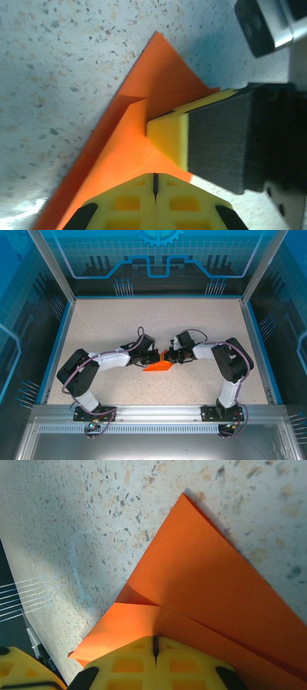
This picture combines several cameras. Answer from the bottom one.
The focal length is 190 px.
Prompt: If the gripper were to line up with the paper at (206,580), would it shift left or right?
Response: right

